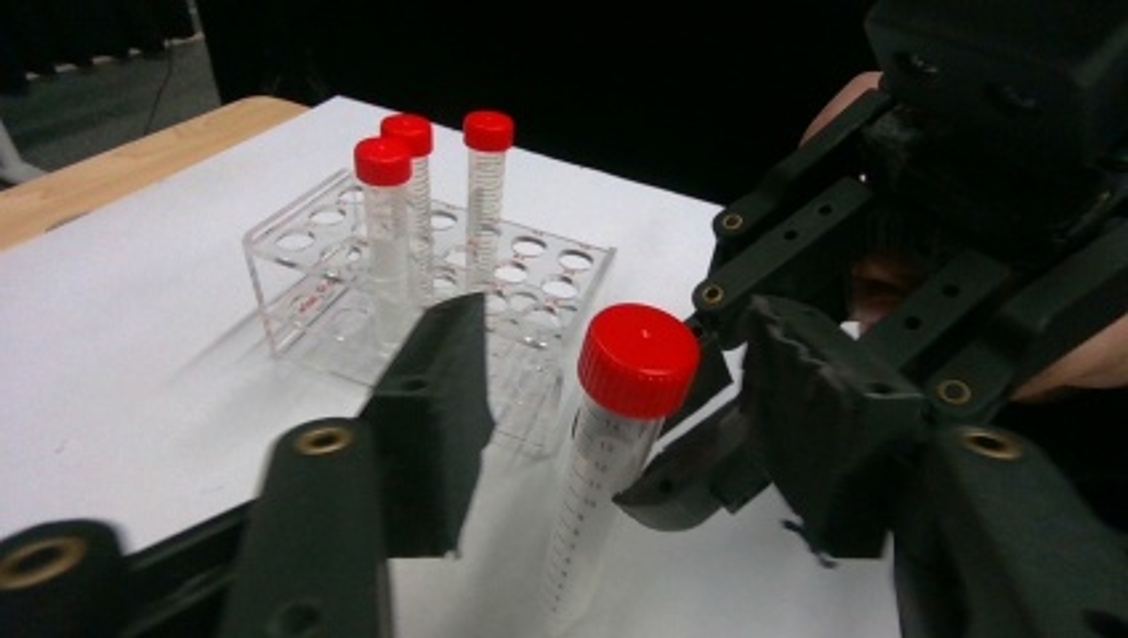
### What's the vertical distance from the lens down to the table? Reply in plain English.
The camera is 0.229 m above the table.

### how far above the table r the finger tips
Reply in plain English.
The tool tip's height over the table is 0.150 m.

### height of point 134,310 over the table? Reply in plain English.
Relative to the table, the height of point 134,310 is 0.000 m.

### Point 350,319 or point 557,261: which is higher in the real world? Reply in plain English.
Of point 350,319 and point 557,261, point 557,261 is higher.

